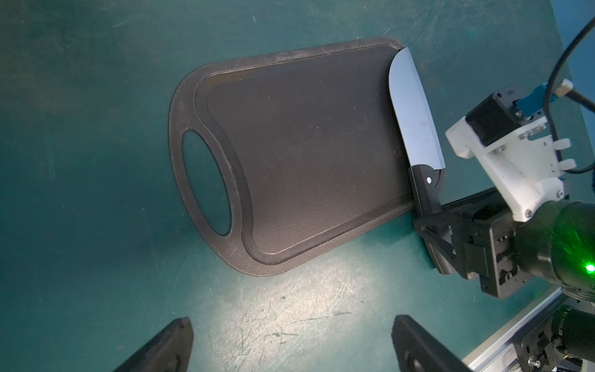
From this vantage point, how far off is the surface at (107, 176)? Use mm. Answer: 173 mm.
Is it the surface at (504, 73) or the surface at (126, 180) that's farther from the camera? Answer: The surface at (504, 73).
Please report the distance between the lens and the surface at (185, 104). Use mm. Answer: 192 mm.
Need depth of the surface at (185, 56) from the camera. Use mm. Answer: 194 mm.
Could you tell me how far apart the surface at (392, 167) and the surface at (231, 229) really are? Use mm. Answer: 197 mm.
So how far away from us is the surface at (392, 167) in this picture? Use mm. Answer: 252 mm.
